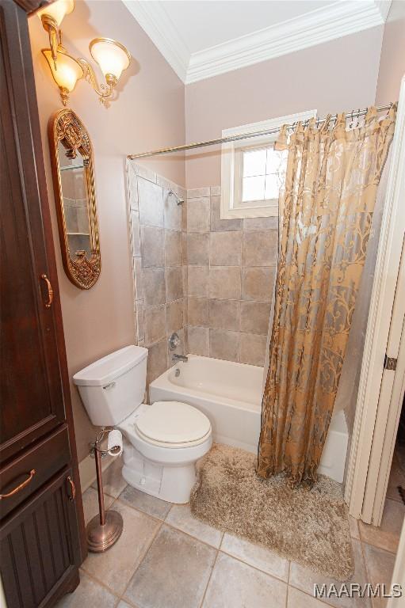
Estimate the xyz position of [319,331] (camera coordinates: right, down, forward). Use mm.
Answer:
(627, 147, 1332)

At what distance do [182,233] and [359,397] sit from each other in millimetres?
1757

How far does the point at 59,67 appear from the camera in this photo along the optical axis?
1.07 m

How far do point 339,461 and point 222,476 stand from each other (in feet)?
2.37

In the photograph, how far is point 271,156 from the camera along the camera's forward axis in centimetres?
206

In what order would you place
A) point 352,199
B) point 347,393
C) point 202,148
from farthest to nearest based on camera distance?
point 202,148, point 347,393, point 352,199

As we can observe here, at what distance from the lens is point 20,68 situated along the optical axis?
652mm

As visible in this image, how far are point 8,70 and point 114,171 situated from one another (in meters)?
0.84

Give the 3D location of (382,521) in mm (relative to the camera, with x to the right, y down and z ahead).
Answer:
(946, 1144, 1301)

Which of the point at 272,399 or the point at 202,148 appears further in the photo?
the point at 202,148

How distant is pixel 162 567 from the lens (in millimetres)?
1098

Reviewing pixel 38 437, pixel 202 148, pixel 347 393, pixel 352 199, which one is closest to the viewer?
pixel 38 437

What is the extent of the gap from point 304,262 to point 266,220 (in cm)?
84

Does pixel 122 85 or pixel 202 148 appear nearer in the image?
pixel 122 85

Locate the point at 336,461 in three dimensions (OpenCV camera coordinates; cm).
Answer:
(82, 97, 151)

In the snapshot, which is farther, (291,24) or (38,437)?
(291,24)

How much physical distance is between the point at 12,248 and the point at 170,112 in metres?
1.85

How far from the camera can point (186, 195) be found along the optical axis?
222cm

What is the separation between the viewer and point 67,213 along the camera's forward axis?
1188mm

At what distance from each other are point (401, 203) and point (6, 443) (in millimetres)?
1630

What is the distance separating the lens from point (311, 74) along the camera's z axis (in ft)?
5.73

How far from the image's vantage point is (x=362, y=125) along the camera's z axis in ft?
3.75

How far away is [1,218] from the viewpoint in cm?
64
